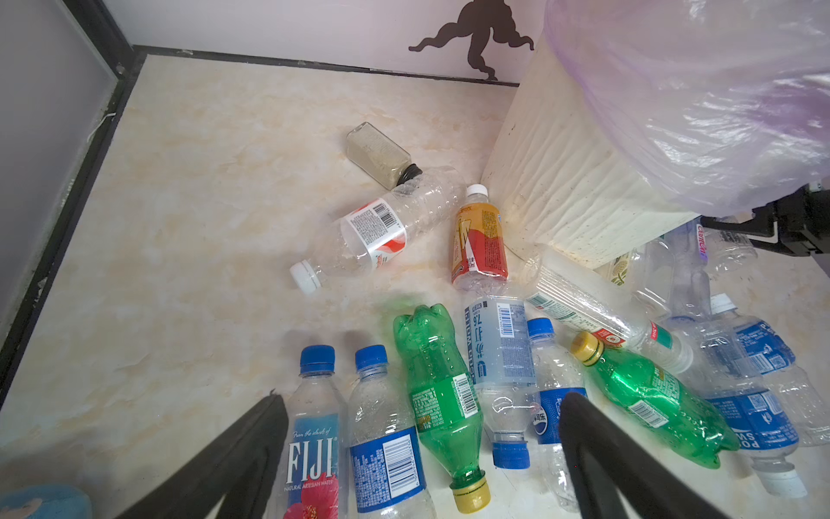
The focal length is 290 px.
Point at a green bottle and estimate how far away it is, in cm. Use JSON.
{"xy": [442, 395], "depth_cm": 24.6}
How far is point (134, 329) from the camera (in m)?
0.273
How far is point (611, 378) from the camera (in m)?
0.308
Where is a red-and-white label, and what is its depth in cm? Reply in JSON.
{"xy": [376, 224], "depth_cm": 30.5}
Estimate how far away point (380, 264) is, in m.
0.322
